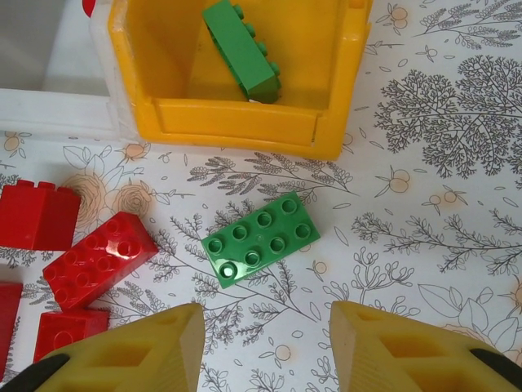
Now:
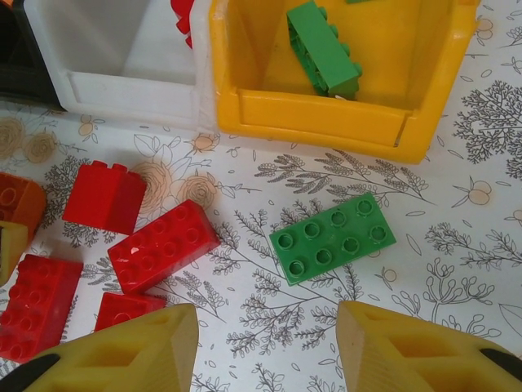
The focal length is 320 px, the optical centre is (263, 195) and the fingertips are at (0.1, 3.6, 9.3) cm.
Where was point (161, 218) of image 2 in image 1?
[94, 233]
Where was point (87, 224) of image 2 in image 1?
[16, 246]
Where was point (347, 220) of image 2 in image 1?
[272, 221]
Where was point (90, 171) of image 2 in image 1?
[14, 191]
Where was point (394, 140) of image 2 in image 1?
[310, 140]
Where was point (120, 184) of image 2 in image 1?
[48, 202]
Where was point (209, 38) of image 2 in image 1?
[113, 51]
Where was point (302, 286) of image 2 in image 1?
[239, 285]
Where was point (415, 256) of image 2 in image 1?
[343, 247]
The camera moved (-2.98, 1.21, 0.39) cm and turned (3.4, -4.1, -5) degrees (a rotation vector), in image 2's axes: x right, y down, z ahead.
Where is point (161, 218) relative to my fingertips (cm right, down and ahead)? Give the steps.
In image 1: (94, 233)
Lens distortion: small
Corrected for the turn = (94, 233) rotated by (-3.4, 4.1, 5) degrees = (118, 237)
Disparity in x = 118 - 161 = -43 px
Pixels from centre = 118 - 263 = -145 px
Depth = (focal length * move right - pixels from centre * move ahead) / disparity = (320 * (-2.98) - (-145) * 0.39) / (-43) = (-953.6 - (-56.55)) / (-43) = -897.05 / (-43) = 20.9 cm
Right of the camera = (x - centre x) * depth / focal length = (161 - 263) * 20.9 / 320 = -6.7 cm
Down from the camera = (y - centre y) * depth / focal length = (218 - 195) * 20.9 / 320 = 1.5 cm
Offset = (right, down, depth) - fingertips = (-6.7, 1.5, 20.9) - (0.1, 3.6, 9.3) = (-6.8, -2.1, 11.6) cm
Between the fingers? no
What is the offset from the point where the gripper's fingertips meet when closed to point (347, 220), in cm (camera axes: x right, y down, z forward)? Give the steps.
In image 1: (272, 221)
Lens distortion: small
Corrected for the turn = (272, 221) rotated by (-3.4, 4.1, 5) degrees = (292, 242)
Disparity in x = 292 - 347 = -55 px
Pixels from centre = 292 - 263 = 29 px
Depth = (focal length * move right - pixels from centre * move ahead) / disparity = (320 * (-2.98) - 29 * 0.39) / (-55) = (-953.6 - 11.31) / (-55) = -964.91 / (-55) = 17.5 cm
Right of the camera = (x - centre x) * depth / focal length = (347 - 263) * 17.5 / 320 = 4.6 cm
Down from the camera = (y - centre y) * depth / focal length = (220 - 195) * 17.5 / 320 = 1.4 cm
Offset = (right, down, depth) - fingertips = (4.6, 1.4, 17.5) - (0.1, 3.6, 9.3) = (4.5, -2.2, 8.2) cm
Between the fingers? no
